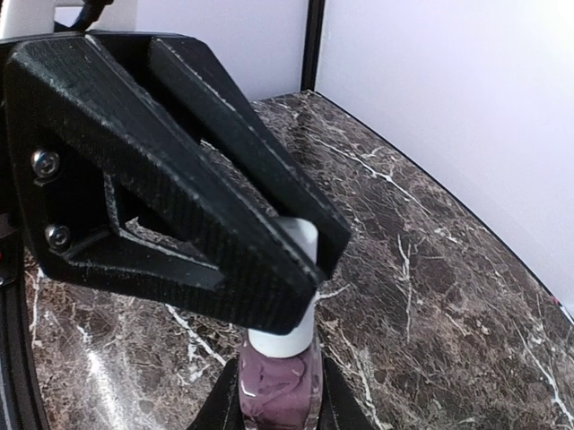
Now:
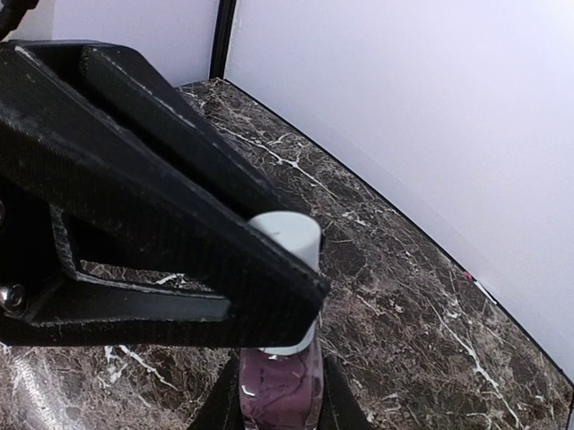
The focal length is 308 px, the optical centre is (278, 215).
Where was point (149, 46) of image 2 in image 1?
[240, 57]
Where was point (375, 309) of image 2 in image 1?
[462, 329]
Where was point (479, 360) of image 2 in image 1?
[558, 390]
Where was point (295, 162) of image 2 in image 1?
[389, 176]
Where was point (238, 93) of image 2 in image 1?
[330, 106]
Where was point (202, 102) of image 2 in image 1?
[295, 114]
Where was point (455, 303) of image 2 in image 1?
[540, 328]
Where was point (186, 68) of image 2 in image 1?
[278, 80]
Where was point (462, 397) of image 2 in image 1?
[537, 428]
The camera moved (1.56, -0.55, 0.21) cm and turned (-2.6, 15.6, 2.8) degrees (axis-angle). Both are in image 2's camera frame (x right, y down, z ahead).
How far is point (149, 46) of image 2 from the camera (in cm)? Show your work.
Match in image 1: (240, 57)
Lens distortion: too large to triangulate
Depth ~ 58.6 cm
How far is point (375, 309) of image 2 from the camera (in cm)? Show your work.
Match in image 1: (462, 329)
Lens distortion: too large to triangulate
Depth ~ 39.6 cm
